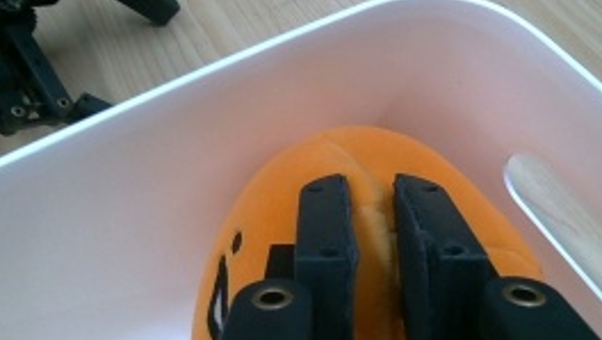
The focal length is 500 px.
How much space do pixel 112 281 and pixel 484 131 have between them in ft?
0.46

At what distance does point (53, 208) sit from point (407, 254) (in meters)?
0.10

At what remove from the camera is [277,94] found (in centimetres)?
14.5

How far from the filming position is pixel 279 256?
89mm

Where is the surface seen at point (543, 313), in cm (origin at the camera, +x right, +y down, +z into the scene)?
(3.2, 1.9, 6.3)

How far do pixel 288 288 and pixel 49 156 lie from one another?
82mm

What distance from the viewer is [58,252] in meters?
0.15

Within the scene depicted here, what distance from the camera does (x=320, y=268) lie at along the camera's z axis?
7.4 cm

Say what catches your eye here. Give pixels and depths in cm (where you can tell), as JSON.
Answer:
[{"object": "bin", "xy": [128, 147], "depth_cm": 13.5}, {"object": "plush toy", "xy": [370, 167]}]

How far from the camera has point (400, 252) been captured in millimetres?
91

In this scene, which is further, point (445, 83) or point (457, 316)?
point (445, 83)

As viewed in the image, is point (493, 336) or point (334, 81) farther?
point (334, 81)

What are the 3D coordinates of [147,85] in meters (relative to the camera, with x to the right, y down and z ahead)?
(-0.097, -0.053, 0.320)

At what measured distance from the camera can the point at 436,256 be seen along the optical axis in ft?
0.24

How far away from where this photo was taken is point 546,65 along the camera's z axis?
13.0 cm

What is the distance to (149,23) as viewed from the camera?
0.34 m

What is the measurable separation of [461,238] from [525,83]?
80 mm

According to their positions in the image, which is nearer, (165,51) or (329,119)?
(329,119)
